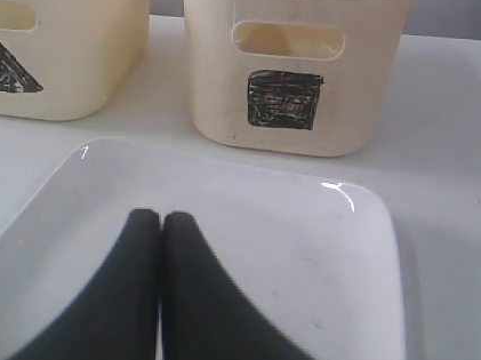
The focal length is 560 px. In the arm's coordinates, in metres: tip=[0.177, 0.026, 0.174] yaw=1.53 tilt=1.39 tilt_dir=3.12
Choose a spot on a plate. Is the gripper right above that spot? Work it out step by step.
Plate: at (277, 237)
Going straight down, the gripper lands: below the picture
Error right in the picture ≈ 0.068 m
Error up in the picture ≈ 0.187 m
Picture right, in the arm's axes = (cos(yaw), sin(yaw)) = (cos(1.53), sin(1.53)) = (0.041, 0.999)
Picture up, in the arm's axes = (-sin(yaw), cos(yaw)) = (-0.999, 0.041)
Move = error right * picture right + error up * picture up = 0.068 * (0.041, 0.999) + 0.187 * (-0.999, 0.041) = (-0.184, 0.076) m
New position = tip + move = (0.177, 0.026) + (-0.184, 0.076) = (-0.007, 0.102) m
Distance to move = sqrt((-0.184)^2 + 0.076^2) = 0.199 m
Lined up (within 0.02 m)? 0.199 >= 0.02, so no
